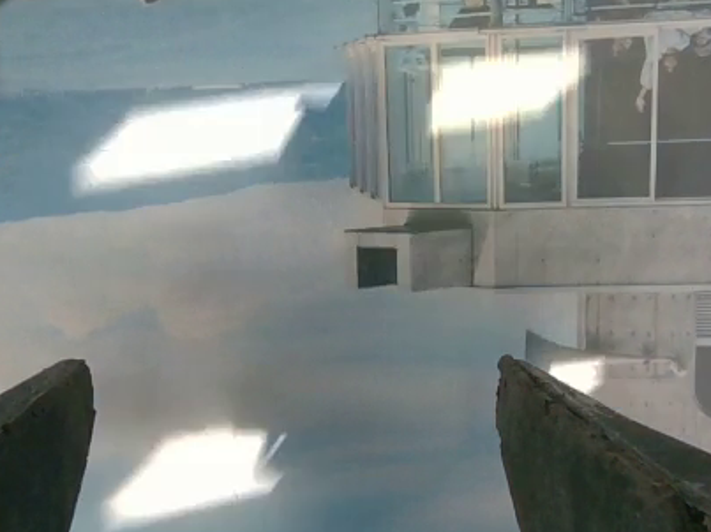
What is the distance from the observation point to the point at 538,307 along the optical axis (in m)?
0.183

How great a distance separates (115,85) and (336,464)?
0.372 feet

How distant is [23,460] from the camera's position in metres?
0.109

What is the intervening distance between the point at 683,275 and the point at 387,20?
0.088 meters

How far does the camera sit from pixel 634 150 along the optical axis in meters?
0.171

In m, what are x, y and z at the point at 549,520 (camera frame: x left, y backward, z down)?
(-0.030, -0.121, 0.039)

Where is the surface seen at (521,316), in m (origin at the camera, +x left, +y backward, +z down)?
(-0.039, -0.184, 0.012)

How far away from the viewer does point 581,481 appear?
0.108m

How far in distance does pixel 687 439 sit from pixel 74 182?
0.539 ft

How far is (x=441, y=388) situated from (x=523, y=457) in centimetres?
5.8

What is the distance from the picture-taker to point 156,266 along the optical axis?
0.656 feet

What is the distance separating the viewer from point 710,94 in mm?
166

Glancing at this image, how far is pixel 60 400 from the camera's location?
4.92 inches

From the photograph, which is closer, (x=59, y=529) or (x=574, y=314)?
(x=59, y=529)

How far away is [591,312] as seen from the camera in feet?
0.595

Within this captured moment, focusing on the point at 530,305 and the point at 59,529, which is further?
the point at 530,305

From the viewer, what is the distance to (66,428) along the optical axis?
12.9 cm

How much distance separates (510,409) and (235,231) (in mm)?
85

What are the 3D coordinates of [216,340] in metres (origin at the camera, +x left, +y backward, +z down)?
(0.037, -0.201, 0.020)

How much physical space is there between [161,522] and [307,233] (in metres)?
0.096

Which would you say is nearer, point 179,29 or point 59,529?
point 59,529
